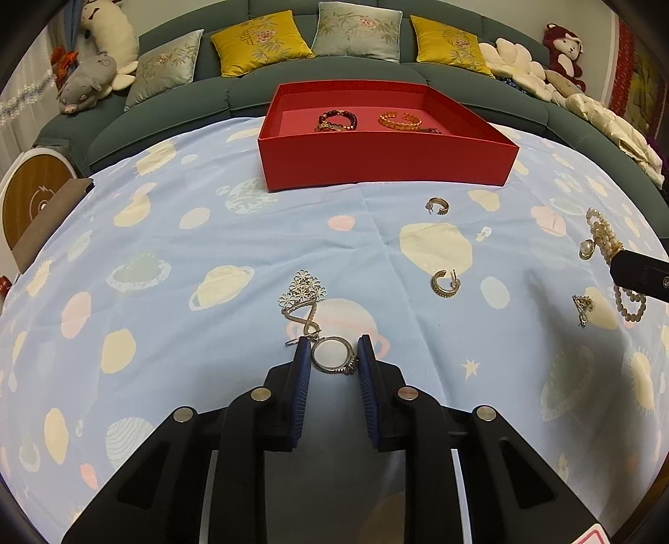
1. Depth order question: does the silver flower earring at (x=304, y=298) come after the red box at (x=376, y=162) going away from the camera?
No
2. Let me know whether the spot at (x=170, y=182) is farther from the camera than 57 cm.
No
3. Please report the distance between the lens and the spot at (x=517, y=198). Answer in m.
About 0.207 m
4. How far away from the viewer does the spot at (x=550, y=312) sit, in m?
About 0.134 m
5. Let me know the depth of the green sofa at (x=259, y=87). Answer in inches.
About 26.1 in
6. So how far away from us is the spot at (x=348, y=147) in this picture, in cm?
About 18.0 cm
